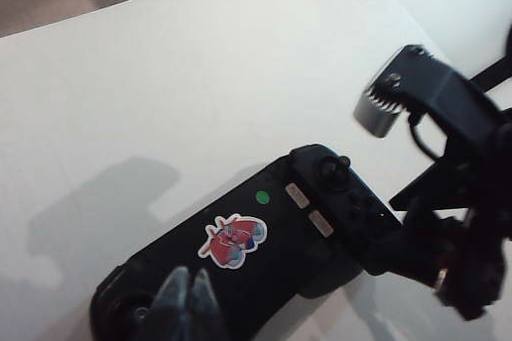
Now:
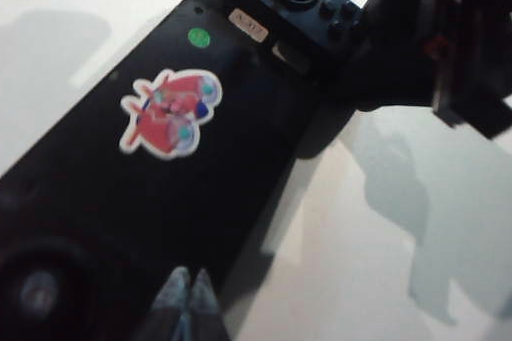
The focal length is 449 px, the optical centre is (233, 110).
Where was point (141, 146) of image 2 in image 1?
[209, 256]
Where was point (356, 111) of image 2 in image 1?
[364, 272]
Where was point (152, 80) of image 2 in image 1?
[226, 218]
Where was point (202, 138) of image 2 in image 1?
[246, 261]
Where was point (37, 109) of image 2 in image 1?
[159, 213]
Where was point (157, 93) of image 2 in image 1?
[227, 227]
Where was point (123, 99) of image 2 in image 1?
[207, 226]
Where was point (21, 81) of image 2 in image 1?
[155, 193]
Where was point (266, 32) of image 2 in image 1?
[308, 202]
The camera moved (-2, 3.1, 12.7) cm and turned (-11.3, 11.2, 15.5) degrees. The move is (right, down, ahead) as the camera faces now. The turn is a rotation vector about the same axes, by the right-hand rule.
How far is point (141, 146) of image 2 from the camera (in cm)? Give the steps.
In image 1: (209, 256)
Lens distortion: small
Corrected for the turn = (209, 256) rotated by (11.3, -11.2, -15.5) degrees = (151, 178)
Disparity in y = 178 − 146 = 32 px
Pixels from centre = 178 − 110 = 68 px
Depth = (focal length × move down − pixels from centre × move ahead) / disparity = (449 × 3.1 − 68 × 12.7) / 32 = (1391.9 − 863.6) / 32 = 528.3 / 32 = 16.5 cm
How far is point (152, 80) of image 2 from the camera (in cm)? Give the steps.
In image 1: (226, 218)
Lens distortion: small
Corrected for the turn = (226, 218) rotated by (11.3, -11.2, -15.5) degrees = (156, 139)
Disparity in y = 139 − 80 = 59 px
Pixels from centre = 139 − 110 = 29 px
Depth = (focal length × move down − pixels from centre × move ahead) / disparity = (449 × 3.1 − 29 × 12.7) / 59 = (1391.9 − 368.3) / 59 = 1023.6 / 59 = 17.3 cm
